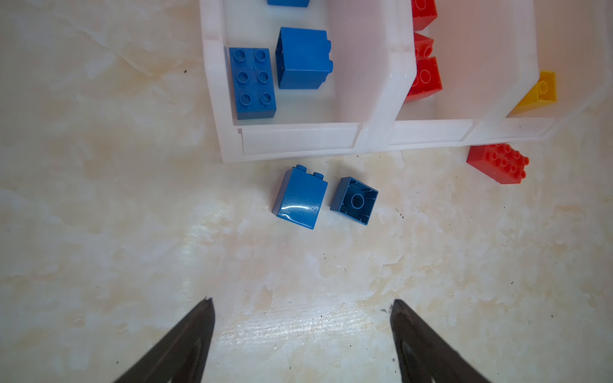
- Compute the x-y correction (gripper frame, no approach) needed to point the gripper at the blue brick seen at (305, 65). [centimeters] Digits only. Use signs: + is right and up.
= 0.2, 9.2
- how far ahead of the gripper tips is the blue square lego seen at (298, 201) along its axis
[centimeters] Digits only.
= 8.3
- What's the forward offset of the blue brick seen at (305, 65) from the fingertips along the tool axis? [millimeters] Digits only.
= 128
